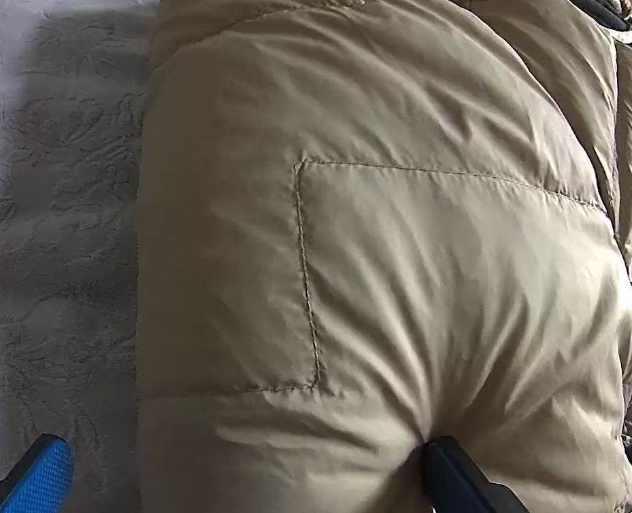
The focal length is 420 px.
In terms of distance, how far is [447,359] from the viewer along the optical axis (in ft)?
0.34

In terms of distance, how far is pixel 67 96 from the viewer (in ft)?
0.69

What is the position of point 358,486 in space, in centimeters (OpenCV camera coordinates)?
(1.2, 5.4, 8.8)

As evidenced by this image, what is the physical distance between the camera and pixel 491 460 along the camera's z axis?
10.5cm

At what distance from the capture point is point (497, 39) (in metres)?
0.14

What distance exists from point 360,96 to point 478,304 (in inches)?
2.49

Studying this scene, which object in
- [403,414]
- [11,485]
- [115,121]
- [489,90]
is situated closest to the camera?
[11,485]

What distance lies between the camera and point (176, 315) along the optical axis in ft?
0.32

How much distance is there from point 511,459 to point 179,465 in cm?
9.5

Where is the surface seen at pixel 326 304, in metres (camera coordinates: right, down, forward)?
(0.002, 0.011, 0.093)

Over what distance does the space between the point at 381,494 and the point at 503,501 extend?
32 mm

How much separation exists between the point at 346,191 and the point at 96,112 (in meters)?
0.19

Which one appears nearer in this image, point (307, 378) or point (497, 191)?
point (307, 378)

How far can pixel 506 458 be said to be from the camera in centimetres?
10.5

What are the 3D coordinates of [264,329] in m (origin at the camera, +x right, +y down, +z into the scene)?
(-0.011, 0.016, 0.090)

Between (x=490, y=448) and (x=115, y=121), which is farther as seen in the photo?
(x=115, y=121)

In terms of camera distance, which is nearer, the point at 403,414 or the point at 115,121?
the point at 403,414

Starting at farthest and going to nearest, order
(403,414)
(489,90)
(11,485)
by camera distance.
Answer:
(489,90)
(403,414)
(11,485)

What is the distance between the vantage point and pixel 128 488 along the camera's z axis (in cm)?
13.1

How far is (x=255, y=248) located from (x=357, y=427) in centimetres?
4.7

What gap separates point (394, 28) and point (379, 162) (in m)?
0.06

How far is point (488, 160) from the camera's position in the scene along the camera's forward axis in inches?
4.50

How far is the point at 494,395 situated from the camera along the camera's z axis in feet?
0.35
